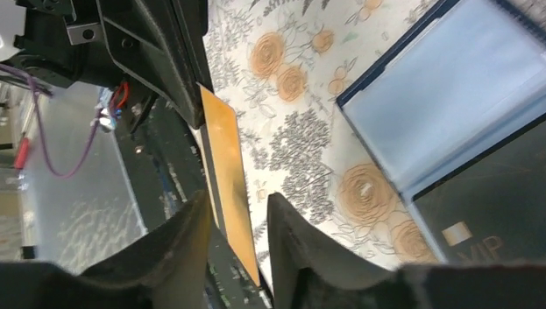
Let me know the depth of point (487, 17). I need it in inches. 7.7 in
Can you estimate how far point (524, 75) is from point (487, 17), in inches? 1.4 in
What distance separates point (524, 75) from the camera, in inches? 7.3 in
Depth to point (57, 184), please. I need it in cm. 66.0 cm
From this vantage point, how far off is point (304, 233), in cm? 9.8 cm
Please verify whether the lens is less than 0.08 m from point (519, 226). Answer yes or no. no
